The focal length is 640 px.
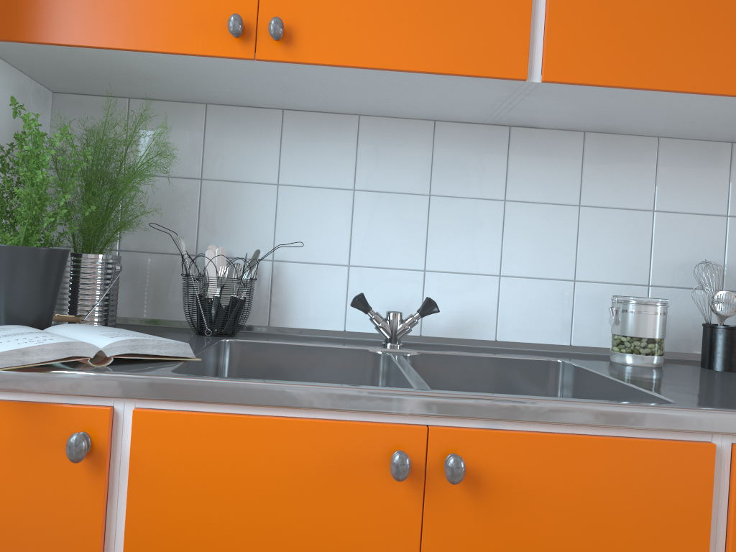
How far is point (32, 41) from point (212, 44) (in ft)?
1.09

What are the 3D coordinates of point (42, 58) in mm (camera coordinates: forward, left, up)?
(1281, 616, 423)

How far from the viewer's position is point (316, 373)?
138 cm

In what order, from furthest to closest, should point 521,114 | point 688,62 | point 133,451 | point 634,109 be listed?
point 521,114, point 634,109, point 688,62, point 133,451

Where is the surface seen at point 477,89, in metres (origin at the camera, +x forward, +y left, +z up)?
(1.29, -0.26, 0.36)

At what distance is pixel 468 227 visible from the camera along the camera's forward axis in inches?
61.8

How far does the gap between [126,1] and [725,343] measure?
1409 mm

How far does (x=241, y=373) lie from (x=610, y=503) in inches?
30.6

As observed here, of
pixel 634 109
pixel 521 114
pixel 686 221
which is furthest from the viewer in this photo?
pixel 686 221

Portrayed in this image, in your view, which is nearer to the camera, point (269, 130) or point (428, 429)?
point (428, 429)

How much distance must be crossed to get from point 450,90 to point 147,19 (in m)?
0.61

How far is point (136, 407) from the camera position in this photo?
0.90 m

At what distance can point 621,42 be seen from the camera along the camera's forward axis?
3.99 ft

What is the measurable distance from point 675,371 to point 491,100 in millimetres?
688

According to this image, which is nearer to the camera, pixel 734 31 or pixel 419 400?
pixel 419 400

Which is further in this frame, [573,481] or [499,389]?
[499,389]

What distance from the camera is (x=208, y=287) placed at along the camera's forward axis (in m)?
1.48

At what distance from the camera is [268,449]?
884 millimetres

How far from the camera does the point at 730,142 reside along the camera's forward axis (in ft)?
5.22

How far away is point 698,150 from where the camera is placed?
5.21 feet

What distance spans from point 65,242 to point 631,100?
51.7 inches

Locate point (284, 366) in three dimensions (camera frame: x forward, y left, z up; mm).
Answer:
(1383, 140, -211)

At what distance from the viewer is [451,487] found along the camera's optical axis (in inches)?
35.1
